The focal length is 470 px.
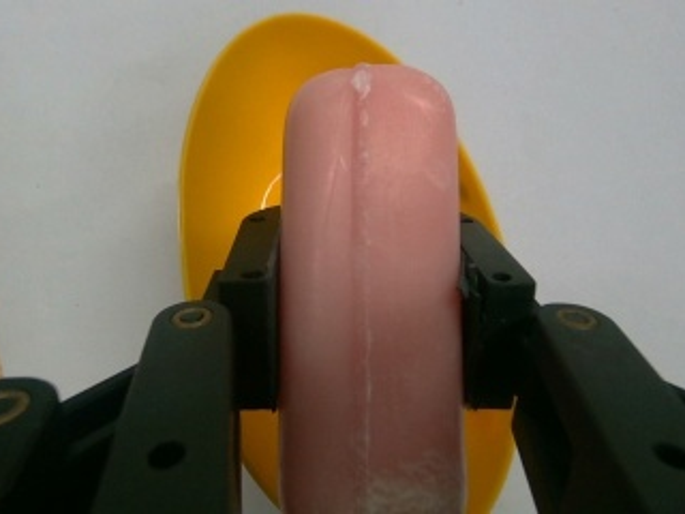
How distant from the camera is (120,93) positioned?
15.9 cm

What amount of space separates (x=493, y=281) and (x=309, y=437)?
0.132 ft

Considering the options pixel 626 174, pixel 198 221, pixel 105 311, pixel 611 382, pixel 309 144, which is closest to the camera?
pixel 611 382

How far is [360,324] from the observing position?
77mm

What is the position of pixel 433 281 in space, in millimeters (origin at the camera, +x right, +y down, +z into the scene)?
(15, 4, 80)

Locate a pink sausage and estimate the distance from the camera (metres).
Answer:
[371,215], 0.078 metres

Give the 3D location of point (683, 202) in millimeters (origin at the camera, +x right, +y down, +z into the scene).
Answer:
(129, -21, 178)

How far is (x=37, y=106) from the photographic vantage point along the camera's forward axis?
0.155 m

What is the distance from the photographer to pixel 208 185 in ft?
0.366

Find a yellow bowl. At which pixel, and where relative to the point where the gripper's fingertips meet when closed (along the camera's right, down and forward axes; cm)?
[215, 161], offset (-3.3, -1.9, 0.5)

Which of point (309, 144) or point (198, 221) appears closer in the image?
point (309, 144)

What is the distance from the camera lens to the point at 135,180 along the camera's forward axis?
155mm

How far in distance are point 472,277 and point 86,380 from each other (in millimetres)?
124

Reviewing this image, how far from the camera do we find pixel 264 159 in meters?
0.129

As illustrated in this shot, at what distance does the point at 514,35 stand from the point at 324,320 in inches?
6.21

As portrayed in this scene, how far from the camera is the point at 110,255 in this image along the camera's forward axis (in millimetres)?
150

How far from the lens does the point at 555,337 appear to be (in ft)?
0.235

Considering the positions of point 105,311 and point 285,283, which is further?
point 105,311

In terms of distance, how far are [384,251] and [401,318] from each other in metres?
0.011
